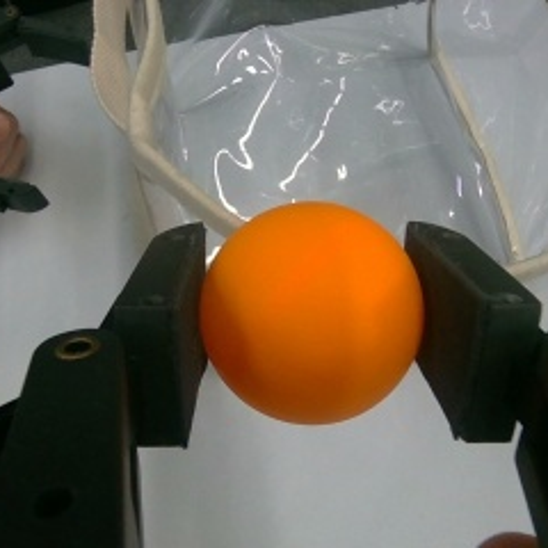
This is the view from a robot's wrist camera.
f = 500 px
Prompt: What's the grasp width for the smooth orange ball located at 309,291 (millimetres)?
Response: 41 mm.

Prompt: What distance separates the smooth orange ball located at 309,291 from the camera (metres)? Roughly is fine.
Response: 0.09 m.

